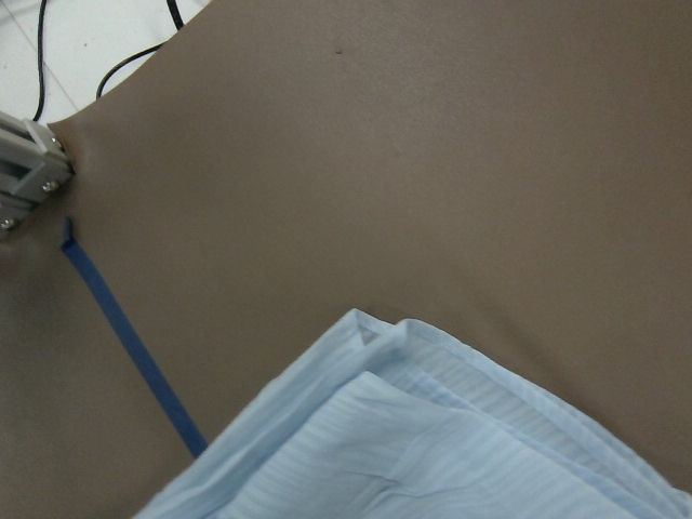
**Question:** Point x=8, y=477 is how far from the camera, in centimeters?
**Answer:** About 27.8 cm

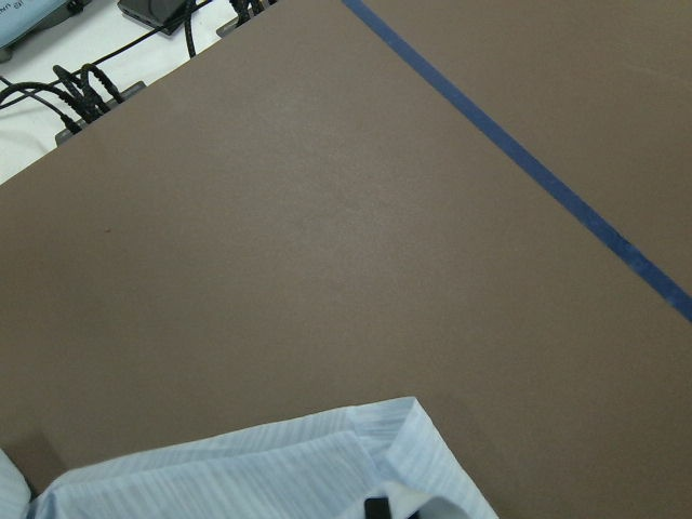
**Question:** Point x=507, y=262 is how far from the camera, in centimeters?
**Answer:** About 26.1 cm

